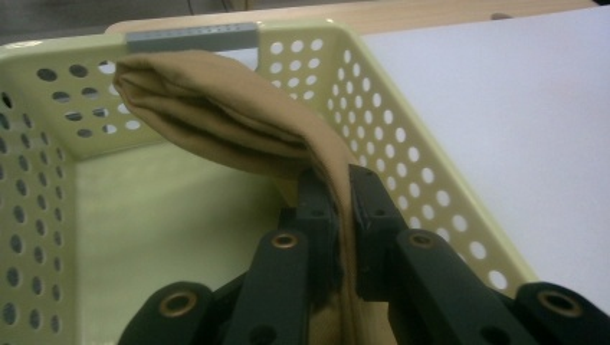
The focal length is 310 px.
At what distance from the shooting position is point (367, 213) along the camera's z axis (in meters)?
0.081

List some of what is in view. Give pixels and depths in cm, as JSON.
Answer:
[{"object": "cloth", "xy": [216, 114], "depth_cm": 11.5}]

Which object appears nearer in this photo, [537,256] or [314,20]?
[314,20]

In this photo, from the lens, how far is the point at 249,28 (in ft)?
0.653

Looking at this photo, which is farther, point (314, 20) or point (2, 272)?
point (314, 20)

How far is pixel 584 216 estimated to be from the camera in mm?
266

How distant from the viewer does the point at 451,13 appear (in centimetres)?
46.2

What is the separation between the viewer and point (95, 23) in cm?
126.4

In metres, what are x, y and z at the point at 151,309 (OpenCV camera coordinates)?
(-0.028, 0.025, 0.055)

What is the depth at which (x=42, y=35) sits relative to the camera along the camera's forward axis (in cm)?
119.3

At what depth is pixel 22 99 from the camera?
6.68 inches

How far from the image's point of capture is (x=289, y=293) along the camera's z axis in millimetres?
55

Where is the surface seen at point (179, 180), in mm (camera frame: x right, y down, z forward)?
(-90, 6, 223)

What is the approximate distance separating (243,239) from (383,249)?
0.473ft

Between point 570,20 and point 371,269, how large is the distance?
590mm

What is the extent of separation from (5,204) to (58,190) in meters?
0.051

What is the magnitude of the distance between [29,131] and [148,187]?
7.1cm

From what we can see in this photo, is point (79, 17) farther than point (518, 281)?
Yes
